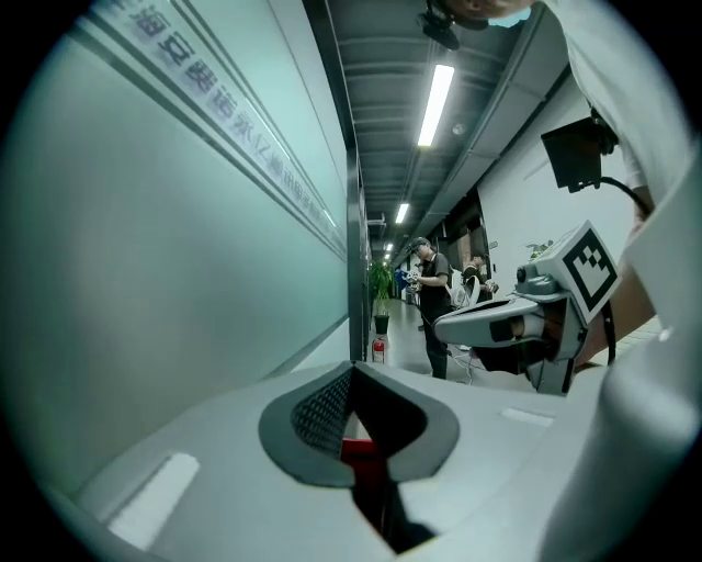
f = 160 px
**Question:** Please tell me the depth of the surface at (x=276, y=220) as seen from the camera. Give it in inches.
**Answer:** 15.1

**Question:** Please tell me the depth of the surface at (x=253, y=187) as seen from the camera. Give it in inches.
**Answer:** 11.4

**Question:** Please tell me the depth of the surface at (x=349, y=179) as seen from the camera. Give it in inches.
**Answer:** 60.3

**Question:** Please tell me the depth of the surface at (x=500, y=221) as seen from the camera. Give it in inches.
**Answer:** 104.4

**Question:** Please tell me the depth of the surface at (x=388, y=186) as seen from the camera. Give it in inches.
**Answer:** 144.1

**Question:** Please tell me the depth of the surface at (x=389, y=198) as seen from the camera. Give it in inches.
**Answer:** 167.7

